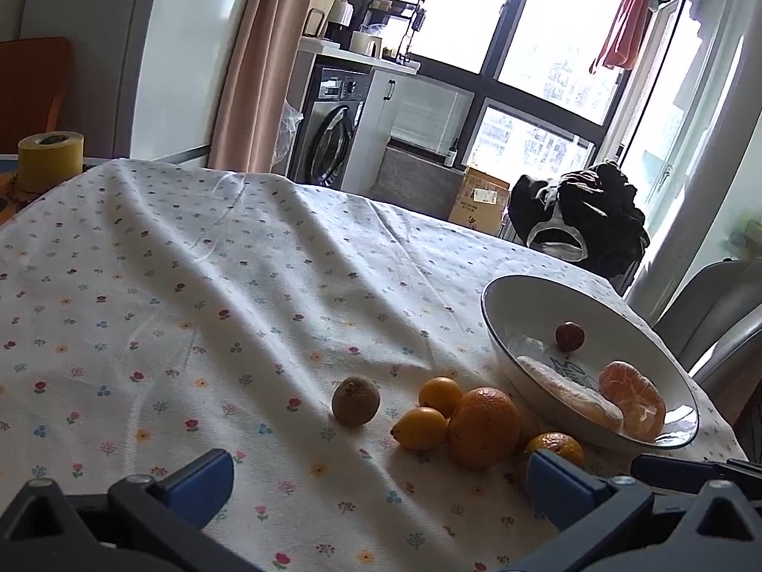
Tapping the brown kiwi-like fruit at pixel (355, 402) on its left side as the camera sees it: will that move the brown kiwi-like fruit at pixel (355, 402) away from the yellow tape roll?
1. no 2. yes
=> 2.
To centre the yellow tape roll in view, should the wrist camera pan left or right?
1. left 2. right
=> 1.
When a scanner sweeps this picture from top to bottom, does it reach the yellow tape roll later than the brown kiwi-like fruit at pixel (355, 402)?
1. no 2. yes
=> 1.
If a photographer sorted just the yellow tape roll and the brown kiwi-like fruit at pixel (355, 402) into near and far layers, would the brown kiwi-like fruit at pixel (355, 402) go in the background or the foreground?
1. the foreground 2. the background
=> 1.
If they were matching objects, which would take up more pixels in this wrist-camera shot, the yellow tape roll or the brown kiwi-like fruit at pixel (355, 402)?
1. the yellow tape roll 2. the brown kiwi-like fruit
=> 2.
